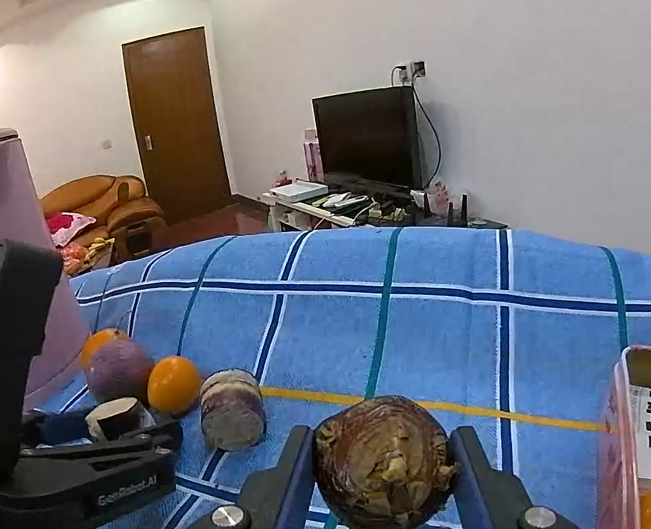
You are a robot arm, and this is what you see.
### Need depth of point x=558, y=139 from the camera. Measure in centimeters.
Approximately 116.2 centimeters.

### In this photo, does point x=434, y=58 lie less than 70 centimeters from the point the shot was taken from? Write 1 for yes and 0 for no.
0

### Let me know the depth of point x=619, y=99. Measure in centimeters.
Approximately 92.0 centimeters.

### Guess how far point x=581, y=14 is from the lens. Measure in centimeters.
Approximately 92.1 centimeters.

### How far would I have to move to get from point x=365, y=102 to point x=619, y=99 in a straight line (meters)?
Approximately 1.108 meters.

